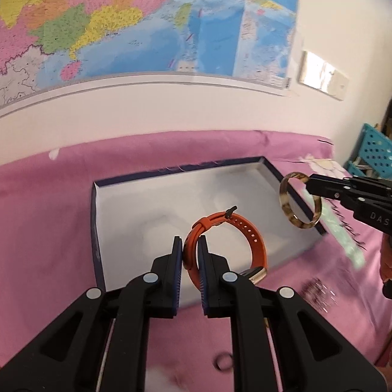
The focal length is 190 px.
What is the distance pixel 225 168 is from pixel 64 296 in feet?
1.000

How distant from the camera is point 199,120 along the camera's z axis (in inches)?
13.20

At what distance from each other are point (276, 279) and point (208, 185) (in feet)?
0.576

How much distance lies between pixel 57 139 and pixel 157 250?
26.3 cm

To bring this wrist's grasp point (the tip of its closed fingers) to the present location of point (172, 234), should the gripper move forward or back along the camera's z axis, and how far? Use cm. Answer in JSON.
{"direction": "forward", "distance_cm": 9.8}

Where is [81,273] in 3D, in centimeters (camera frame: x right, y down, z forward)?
(-13.2, 9.0, 17.2)

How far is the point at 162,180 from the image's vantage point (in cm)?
27.6

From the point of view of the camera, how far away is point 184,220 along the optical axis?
0.246 metres

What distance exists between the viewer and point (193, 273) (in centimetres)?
11.7

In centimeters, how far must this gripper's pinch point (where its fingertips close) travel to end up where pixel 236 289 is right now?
6.8

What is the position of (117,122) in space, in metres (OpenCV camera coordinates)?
(-0.134, -0.127, 0.282)

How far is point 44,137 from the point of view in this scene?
0.235 meters

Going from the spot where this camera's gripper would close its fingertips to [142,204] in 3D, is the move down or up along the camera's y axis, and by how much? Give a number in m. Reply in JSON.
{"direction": "up", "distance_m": 0.021}

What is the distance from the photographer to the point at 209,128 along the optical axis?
1.165 feet

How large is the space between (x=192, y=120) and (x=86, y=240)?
273mm

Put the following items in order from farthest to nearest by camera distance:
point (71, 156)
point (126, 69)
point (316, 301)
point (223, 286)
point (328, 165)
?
1. point (328, 165)
2. point (71, 156)
3. point (126, 69)
4. point (316, 301)
5. point (223, 286)

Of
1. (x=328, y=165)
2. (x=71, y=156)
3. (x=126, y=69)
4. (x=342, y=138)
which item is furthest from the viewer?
(x=342, y=138)

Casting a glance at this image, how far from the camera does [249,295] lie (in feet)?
0.205

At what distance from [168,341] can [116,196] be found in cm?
20.3

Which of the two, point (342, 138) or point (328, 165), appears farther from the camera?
point (342, 138)

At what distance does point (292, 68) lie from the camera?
11.69 inches

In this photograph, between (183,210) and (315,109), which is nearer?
(183,210)

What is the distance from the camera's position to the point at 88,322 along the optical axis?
0.044m

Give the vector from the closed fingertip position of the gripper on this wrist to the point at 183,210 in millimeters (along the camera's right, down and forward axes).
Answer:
(-11, -13, 125)

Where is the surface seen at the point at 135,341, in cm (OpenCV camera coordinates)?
(-1.7, 4.3, 4.0)

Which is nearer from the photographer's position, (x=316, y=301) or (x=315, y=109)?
(x=316, y=301)

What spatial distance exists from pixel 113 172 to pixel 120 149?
45 millimetres
